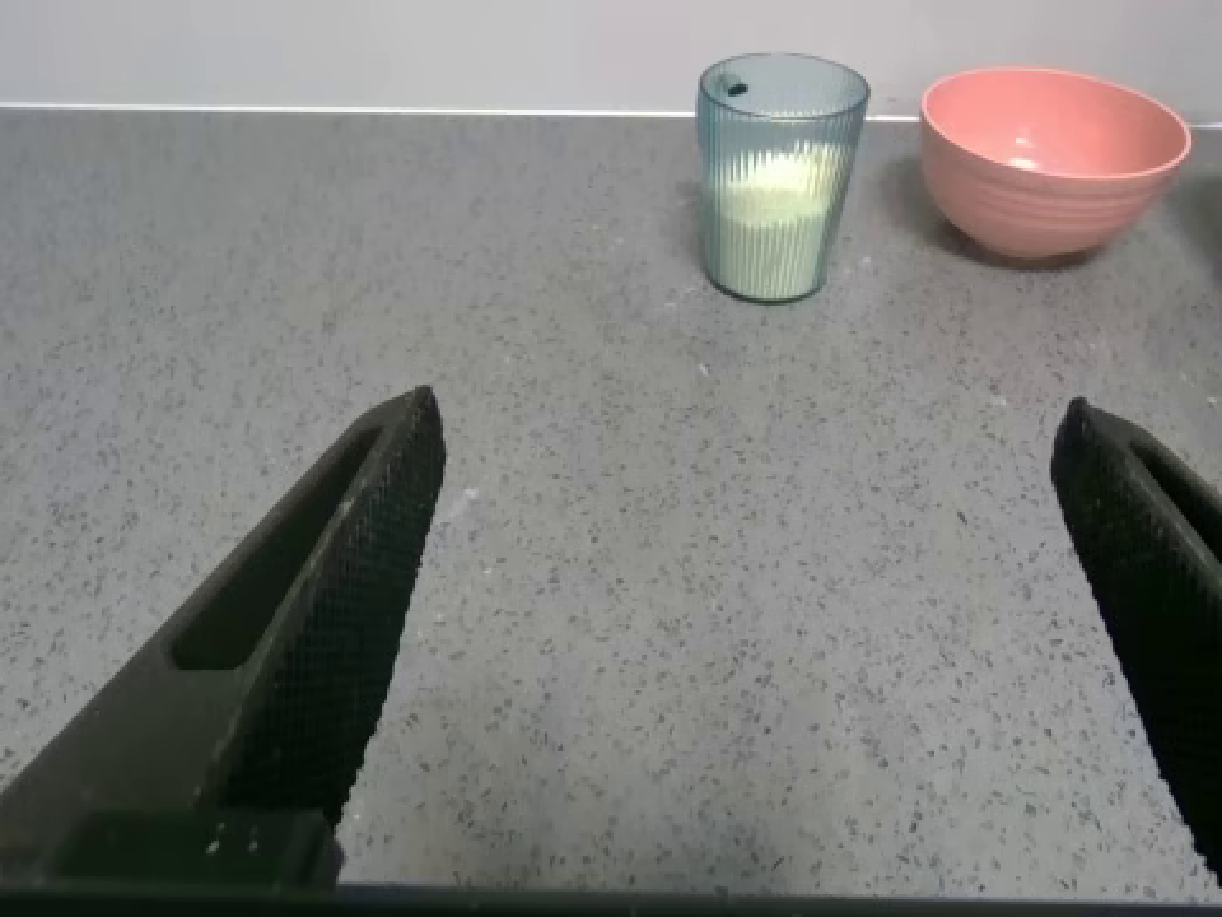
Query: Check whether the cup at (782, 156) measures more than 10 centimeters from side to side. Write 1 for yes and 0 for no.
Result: 0
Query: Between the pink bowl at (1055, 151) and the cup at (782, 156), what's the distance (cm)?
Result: 22.9 centimeters
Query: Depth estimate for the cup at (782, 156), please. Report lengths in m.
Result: 0.394 meters
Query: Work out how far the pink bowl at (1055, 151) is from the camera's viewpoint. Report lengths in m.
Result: 0.515 meters
